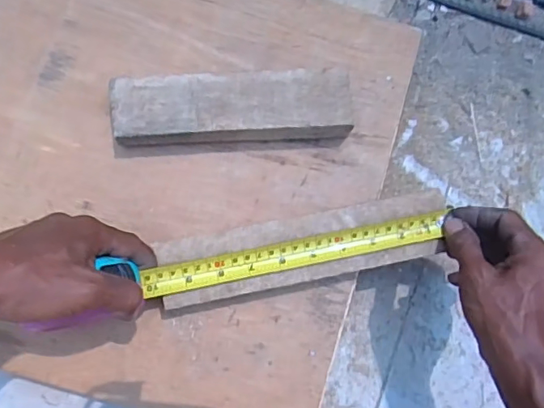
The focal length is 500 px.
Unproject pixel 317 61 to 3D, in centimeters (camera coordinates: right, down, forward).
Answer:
(4.3, -13.4, 47.4)

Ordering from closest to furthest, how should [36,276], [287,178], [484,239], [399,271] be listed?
[36,276], [484,239], [287,178], [399,271]

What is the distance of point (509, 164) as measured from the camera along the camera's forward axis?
0.55 meters

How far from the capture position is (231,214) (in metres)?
0.45

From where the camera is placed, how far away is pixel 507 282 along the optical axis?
356mm

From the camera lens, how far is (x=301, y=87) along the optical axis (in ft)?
1.41

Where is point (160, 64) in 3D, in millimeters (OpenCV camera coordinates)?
(-102, -127, 459)

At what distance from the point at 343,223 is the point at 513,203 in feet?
0.78

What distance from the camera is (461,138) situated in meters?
0.55

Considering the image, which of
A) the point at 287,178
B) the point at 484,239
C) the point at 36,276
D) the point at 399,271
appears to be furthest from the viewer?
the point at 399,271

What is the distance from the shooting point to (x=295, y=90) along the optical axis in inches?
16.92

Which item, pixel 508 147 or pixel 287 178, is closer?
pixel 287 178

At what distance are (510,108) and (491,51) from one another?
0.07 m

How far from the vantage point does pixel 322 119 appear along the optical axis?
42.7 centimetres

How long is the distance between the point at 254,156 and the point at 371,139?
0.362 feet

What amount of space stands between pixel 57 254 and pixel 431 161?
396 mm

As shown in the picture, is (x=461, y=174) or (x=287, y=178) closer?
(x=287, y=178)

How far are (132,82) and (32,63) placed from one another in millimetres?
104

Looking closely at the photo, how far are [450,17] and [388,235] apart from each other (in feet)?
0.98

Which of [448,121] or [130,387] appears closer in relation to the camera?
[130,387]

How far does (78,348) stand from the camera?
1.380ft

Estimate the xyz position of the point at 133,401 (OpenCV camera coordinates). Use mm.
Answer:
(-116, 165, 420)

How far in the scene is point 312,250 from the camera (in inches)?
16.10
